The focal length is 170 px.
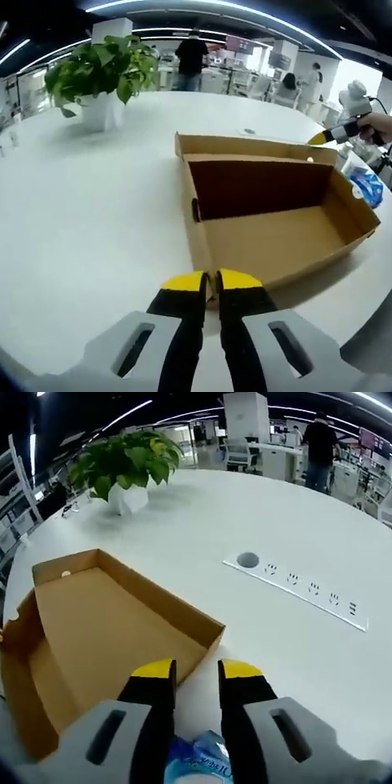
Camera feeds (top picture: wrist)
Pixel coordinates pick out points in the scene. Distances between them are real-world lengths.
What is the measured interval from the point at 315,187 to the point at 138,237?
32.3cm

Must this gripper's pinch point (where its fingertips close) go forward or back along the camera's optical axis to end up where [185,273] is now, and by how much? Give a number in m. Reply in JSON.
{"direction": "forward", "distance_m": 0.072}

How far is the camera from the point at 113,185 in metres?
0.29

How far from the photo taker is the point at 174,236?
0.23 meters

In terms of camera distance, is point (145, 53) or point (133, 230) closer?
point (133, 230)

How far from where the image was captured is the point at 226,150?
0.37m

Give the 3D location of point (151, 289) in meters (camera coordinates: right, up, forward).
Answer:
(-0.055, -0.109, 0.178)

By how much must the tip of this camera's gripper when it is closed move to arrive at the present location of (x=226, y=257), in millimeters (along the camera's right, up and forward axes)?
(30, -30, 88)

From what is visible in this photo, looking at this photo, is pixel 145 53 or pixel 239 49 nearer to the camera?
pixel 145 53

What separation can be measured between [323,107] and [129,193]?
496.3 centimetres

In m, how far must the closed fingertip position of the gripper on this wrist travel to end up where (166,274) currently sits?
0.10

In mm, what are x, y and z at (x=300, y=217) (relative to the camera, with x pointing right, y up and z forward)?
(190, -40, 271)

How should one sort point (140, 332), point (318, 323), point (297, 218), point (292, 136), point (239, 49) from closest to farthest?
point (140, 332) < point (318, 323) < point (297, 218) < point (292, 136) < point (239, 49)

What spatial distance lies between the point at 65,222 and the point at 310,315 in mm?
391

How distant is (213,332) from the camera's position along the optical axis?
0.476 ft

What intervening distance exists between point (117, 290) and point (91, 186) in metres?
0.20

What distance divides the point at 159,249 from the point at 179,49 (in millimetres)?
2800

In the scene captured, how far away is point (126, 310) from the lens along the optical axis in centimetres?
15.5

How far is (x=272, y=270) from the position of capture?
200mm

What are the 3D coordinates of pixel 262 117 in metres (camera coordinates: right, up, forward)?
(0.295, 0.359, 0.683)

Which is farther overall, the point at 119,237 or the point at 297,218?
the point at 297,218

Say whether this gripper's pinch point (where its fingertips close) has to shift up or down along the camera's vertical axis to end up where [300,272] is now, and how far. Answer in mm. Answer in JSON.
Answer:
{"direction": "down", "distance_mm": 27}

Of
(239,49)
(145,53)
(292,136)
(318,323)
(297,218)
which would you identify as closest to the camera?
(318,323)

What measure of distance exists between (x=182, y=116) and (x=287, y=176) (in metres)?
0.45

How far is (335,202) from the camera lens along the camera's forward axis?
10.11 inches

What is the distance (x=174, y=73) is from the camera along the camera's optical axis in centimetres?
228.8

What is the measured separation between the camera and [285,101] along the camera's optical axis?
2.60 m
